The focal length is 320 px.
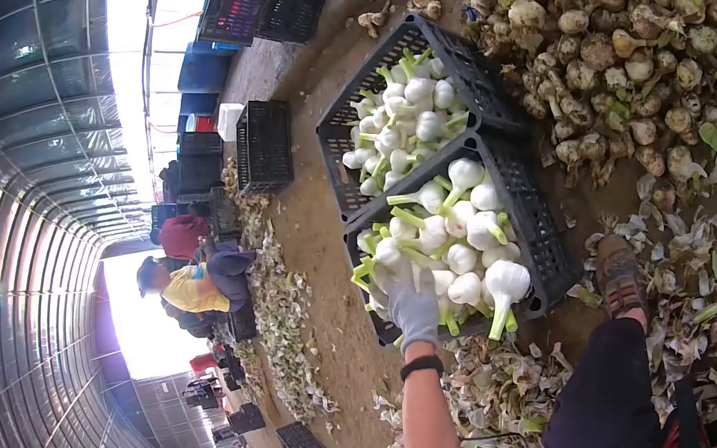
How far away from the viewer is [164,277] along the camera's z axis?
177.7 centimetres

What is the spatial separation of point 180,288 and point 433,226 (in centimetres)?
181.3

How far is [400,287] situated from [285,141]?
1.20 m

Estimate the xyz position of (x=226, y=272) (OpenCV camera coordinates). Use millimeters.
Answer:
(-834, 293, 1824)

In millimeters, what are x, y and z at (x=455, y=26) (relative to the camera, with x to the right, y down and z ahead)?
(219, -499, 646)

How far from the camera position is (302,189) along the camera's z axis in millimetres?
1466

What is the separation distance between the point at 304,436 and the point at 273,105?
2.15 metres

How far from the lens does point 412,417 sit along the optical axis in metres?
0.36

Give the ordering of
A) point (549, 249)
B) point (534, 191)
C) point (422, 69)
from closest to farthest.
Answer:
point (549, 249)
point (534, 191)
point (422, 69)

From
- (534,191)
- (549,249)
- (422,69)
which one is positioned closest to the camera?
(549,249)

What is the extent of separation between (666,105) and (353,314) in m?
1.17

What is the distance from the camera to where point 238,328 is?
8.388 feet

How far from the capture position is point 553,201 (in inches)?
21.44

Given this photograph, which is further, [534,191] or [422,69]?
[422,69]

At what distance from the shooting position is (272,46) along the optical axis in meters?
1.51

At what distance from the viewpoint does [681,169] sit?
290mm

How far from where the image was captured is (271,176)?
5.118 ft

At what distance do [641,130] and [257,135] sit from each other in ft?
5.08

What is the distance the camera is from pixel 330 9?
97.1 cm

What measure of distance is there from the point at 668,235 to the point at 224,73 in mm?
3469

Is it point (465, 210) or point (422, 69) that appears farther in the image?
point (422, 69)

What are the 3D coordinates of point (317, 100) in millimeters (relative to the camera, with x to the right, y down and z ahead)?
(-189, -529, 1278)
